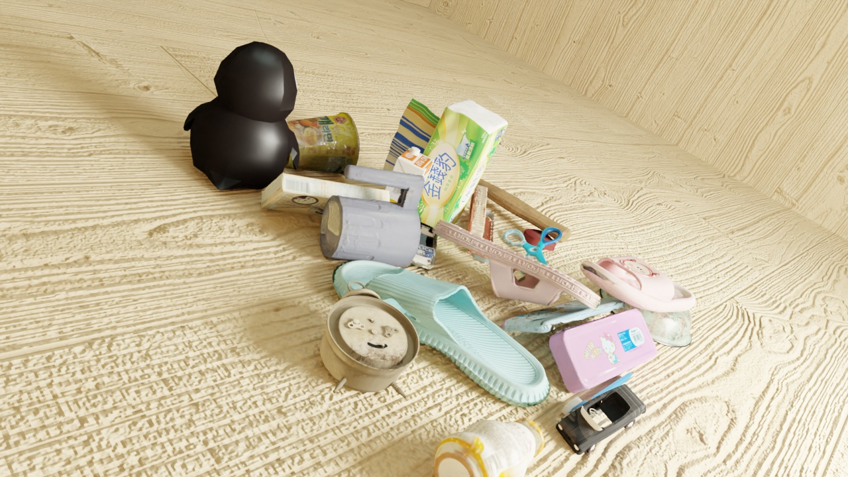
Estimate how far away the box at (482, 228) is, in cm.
97.3
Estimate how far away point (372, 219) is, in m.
0.715
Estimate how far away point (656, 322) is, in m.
0.942
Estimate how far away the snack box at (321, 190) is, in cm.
80.2
